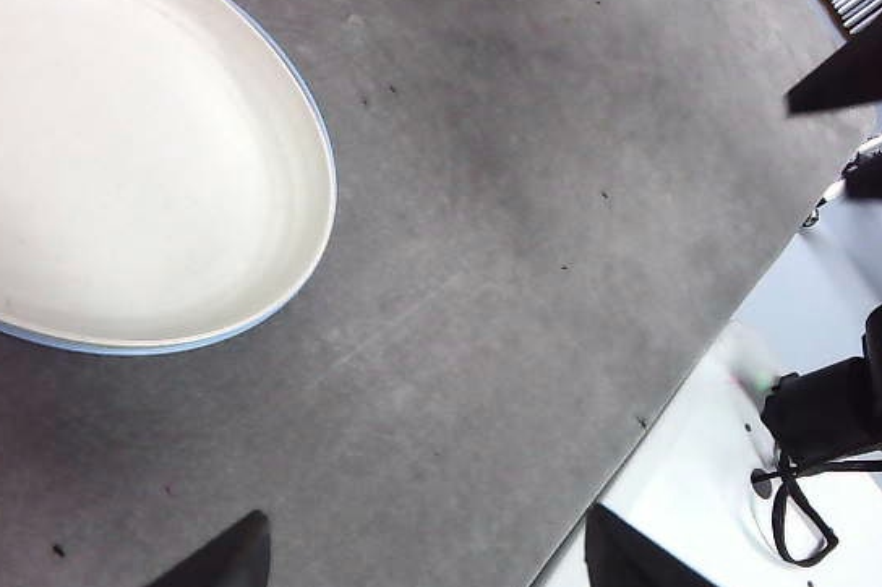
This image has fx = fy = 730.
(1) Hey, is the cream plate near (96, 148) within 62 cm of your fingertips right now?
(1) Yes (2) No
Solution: 1
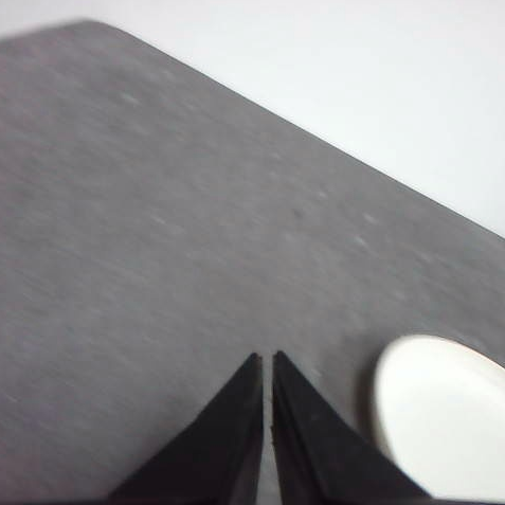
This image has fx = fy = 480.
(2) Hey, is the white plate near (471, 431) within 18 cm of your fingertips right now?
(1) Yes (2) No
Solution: 2
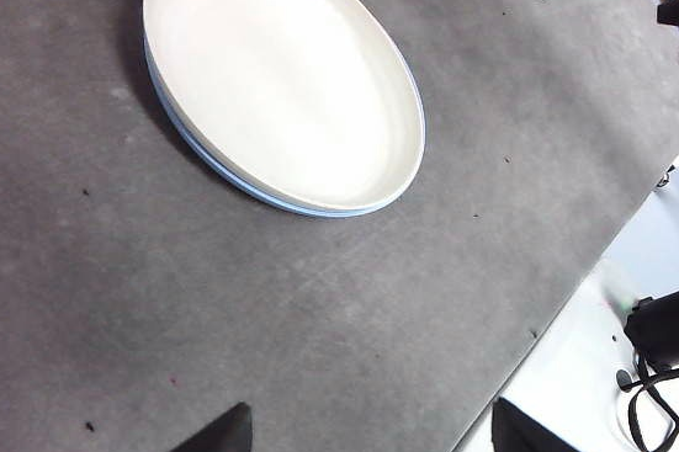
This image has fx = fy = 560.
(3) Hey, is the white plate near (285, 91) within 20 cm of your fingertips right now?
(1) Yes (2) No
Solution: 2
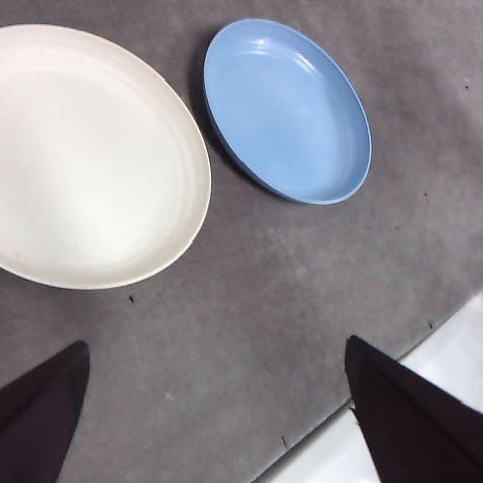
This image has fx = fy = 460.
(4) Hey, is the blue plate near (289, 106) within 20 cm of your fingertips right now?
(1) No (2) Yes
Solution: 1
